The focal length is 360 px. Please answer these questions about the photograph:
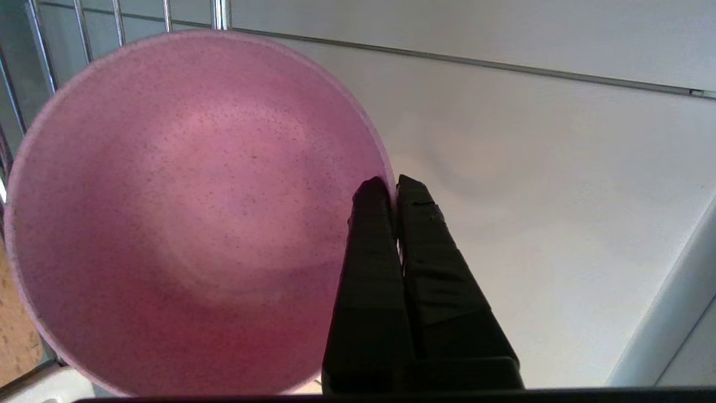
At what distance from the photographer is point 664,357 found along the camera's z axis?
184mm

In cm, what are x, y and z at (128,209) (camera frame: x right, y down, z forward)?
(-9.3, 0.1, 14.7)

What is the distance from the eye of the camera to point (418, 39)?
19.4 cm

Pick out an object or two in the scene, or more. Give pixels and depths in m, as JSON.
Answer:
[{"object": "pink bowl", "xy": [184, 223], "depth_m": 0.160}]

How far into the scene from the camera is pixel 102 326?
126mm

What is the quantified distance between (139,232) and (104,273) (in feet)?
0.07

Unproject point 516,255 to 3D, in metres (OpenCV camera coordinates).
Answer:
(0.091, 0.028, 0.207)

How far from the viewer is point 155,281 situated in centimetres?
14.7

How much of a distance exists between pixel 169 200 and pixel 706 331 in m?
0.25

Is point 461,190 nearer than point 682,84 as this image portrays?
No

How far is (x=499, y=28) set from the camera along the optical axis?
17.2 centimetres

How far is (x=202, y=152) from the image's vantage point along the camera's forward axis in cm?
15.6

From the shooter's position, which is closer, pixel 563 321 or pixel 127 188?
pixel 127 188

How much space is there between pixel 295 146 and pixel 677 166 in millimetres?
163

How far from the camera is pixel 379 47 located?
20.7cm

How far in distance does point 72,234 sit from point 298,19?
17.5cm

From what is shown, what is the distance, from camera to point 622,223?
171mm

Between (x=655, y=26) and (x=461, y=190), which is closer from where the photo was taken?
(x=655, y=26)
